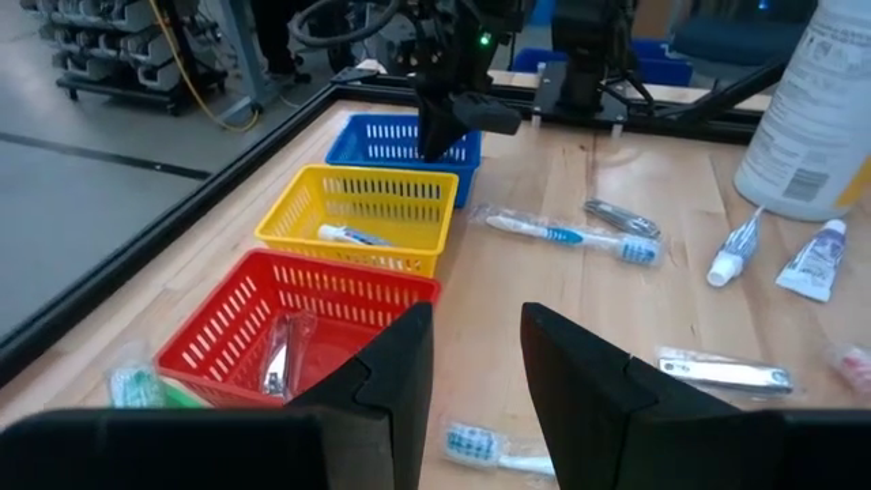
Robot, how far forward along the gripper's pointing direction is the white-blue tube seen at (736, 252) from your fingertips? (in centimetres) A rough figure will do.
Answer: The axial distance from the jaws to the white-blue tube seen at (736, 252) is 26 centimetres.
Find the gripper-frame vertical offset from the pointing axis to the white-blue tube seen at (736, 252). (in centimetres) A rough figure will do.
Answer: The gripper's vertical error to the white-blue tube seen at (736, 252), expressed in its own frame, is 8 centimetres down.
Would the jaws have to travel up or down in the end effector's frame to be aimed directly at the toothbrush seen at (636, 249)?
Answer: In the end effector's frame, the vertical direction toward the toothbrush seen at (636, 249) is down.
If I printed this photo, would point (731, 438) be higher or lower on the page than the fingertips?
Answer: In the photo, point (731, 438) appears lower than the fingertips.
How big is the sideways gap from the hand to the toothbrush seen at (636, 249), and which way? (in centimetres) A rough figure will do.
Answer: In the left-right direction, the toothbrush seen at (636, 249) is displaced from the claw by 17 centimetres right.
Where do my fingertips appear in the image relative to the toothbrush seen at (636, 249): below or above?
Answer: In the image, the fingertips are below the toothbrush seen at (636, 249).
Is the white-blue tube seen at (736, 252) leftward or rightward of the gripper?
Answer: To bring the tool in line with the white-blue tube seen at (736, 252), nudge it right.
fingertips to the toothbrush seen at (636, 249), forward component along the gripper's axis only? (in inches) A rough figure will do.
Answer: Projected onto the approach axis, the distance from the fingertips to the toothbrush seen at (636, 249) comes to 11 inches.
